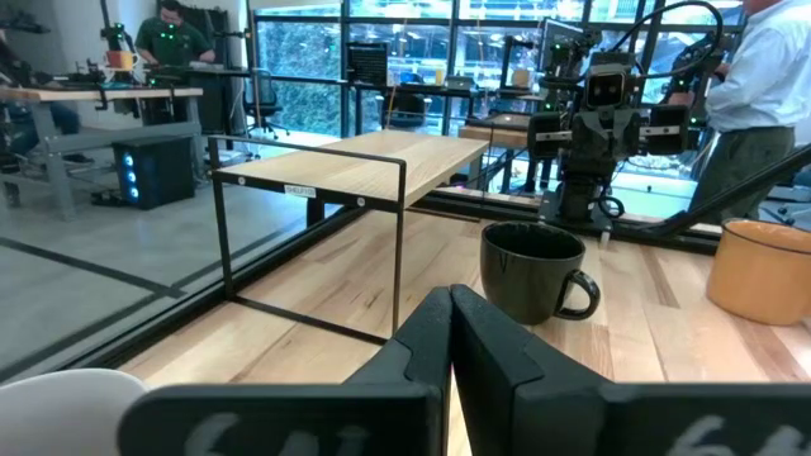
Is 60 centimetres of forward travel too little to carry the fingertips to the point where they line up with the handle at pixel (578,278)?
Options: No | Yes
No
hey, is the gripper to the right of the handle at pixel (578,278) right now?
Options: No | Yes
No
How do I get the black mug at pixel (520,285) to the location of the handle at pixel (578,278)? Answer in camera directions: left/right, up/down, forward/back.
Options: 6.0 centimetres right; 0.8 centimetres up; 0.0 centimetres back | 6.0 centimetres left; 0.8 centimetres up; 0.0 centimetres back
6.0 centimetres right; 0.8 centimetres up; 0.0 centimetres back
